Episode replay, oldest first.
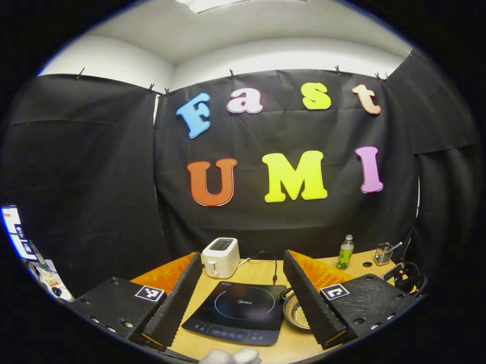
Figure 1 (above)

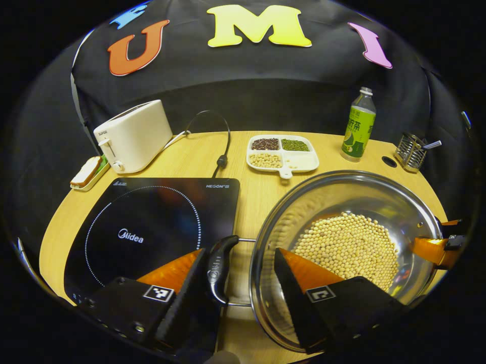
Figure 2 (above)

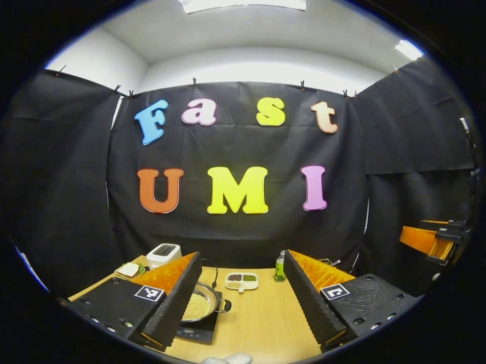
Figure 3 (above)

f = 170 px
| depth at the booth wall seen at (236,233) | 84 cm |
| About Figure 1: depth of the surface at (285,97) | 84 cm |
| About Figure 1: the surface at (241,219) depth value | 87 cm |
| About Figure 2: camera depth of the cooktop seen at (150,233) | 17 cm |
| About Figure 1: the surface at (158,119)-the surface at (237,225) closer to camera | the surface at (237,225) |
